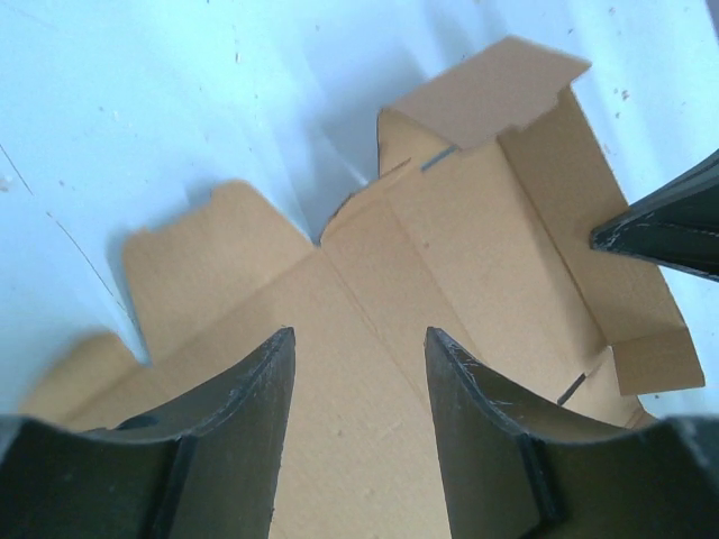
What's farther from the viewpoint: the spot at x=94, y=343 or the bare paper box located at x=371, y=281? The bare paper box located at x=371, y=281.
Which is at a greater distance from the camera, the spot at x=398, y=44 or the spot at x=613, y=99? The spot at x=613, y=99.
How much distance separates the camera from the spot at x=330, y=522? 8.0 in.
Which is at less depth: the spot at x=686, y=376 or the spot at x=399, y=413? The spot at x=399, y=413.
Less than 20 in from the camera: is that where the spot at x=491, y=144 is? Yep.
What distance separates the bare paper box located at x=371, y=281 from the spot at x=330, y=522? 4.6 in.
